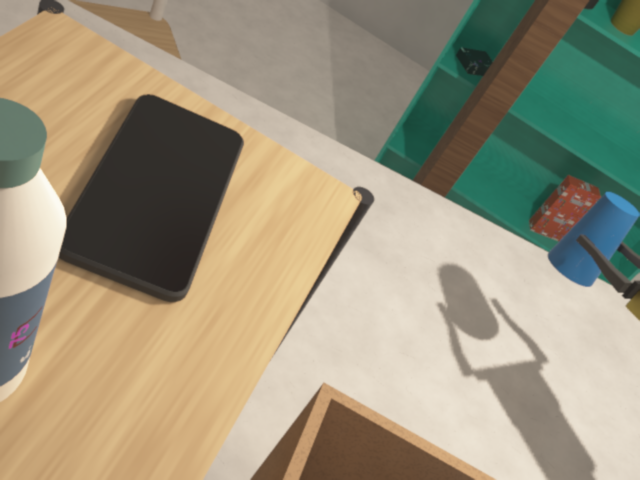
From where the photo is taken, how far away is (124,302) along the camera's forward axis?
0.402m

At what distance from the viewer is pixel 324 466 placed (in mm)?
713

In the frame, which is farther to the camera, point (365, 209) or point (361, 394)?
point (361, 394)

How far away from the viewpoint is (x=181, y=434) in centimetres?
36.6

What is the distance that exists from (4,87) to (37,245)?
9.00 inches

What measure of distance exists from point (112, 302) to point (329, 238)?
15.0 centimetres

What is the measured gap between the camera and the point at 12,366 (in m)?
0.325

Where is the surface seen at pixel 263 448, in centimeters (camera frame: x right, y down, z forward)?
(-6.1, 22.5, 85.3)

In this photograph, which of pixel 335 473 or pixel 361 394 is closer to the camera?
pixel 335 473

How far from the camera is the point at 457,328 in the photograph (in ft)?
3.612

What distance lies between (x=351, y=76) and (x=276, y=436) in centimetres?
207.8

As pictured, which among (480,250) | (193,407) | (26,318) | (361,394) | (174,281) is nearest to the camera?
(26,318)

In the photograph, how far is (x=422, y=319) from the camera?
108.5 centimetres

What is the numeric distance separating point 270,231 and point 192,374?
11.8 cm

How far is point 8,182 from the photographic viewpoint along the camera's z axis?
257 millimetres

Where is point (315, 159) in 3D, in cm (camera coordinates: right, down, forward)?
(-0.7, -12.4, 122.3)

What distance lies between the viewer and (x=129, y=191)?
0.442 m
